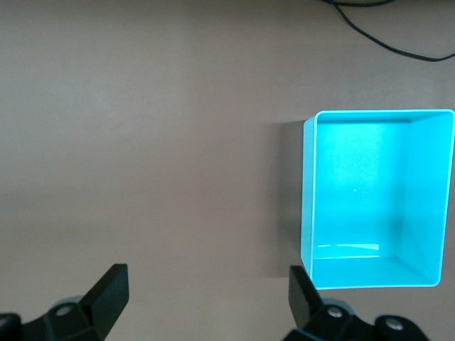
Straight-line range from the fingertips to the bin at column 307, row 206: 38.4 centimetres.
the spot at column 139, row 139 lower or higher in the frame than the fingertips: Higher.
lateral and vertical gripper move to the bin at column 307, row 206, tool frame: Right 16.0 centimetres, down 4.6 centimetres.
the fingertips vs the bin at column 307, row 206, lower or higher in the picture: Lower.
